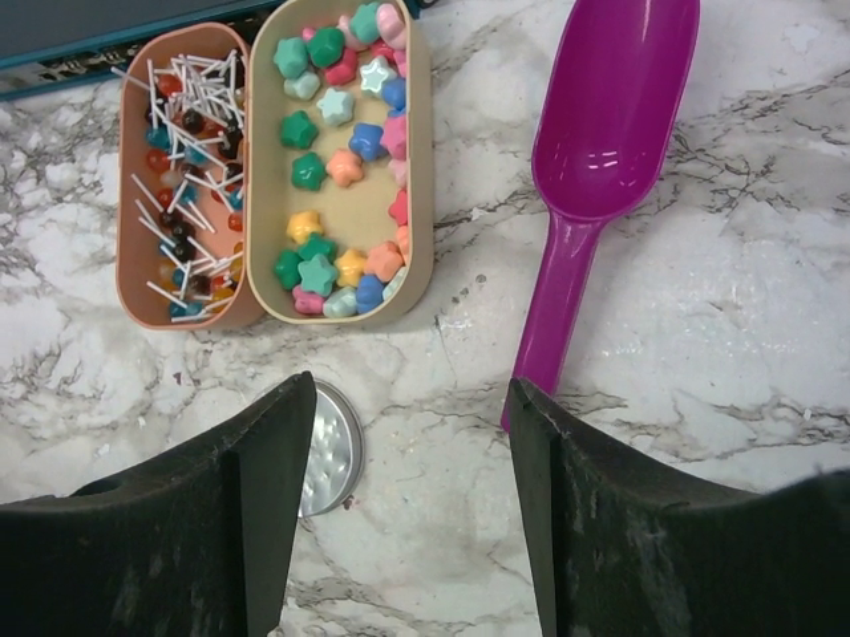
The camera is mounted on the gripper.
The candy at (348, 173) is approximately 0.9 inches in width.
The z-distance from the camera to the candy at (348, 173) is 12.1 inches.
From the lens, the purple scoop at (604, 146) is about 9.8 inches away.
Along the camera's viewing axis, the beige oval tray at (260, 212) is 12.0 inches out.
